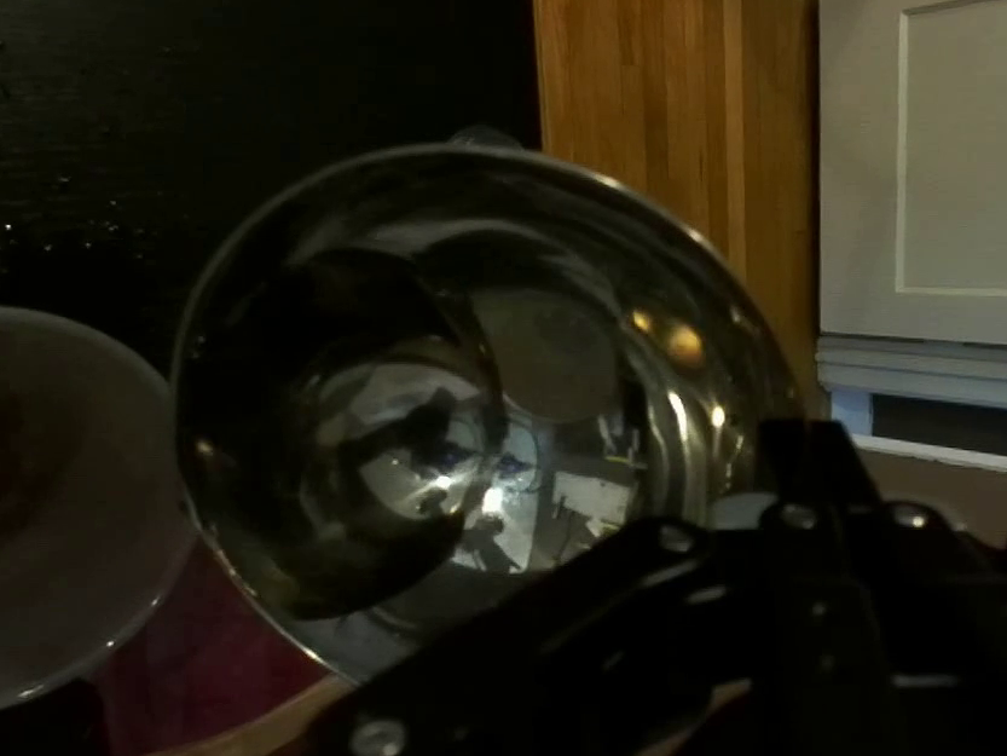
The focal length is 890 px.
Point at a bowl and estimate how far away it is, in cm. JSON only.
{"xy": [375, 434], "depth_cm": 20.0}
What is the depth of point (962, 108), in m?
1.75
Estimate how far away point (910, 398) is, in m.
2.02
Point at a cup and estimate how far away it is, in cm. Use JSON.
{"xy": [0, 518], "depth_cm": 29.5}
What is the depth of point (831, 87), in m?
1.94
